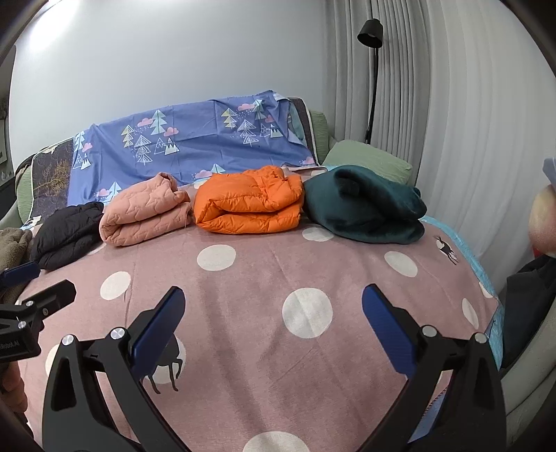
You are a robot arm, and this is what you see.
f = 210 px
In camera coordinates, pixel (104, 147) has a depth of 86.0 cm.
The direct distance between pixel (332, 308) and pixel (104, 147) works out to 131.3 cm.
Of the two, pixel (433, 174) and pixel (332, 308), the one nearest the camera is pixel (332, 308).
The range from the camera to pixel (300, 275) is 32.3 cm.
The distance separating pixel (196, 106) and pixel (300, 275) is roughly 111.4 cm.
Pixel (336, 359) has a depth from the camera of 21.3 cm.
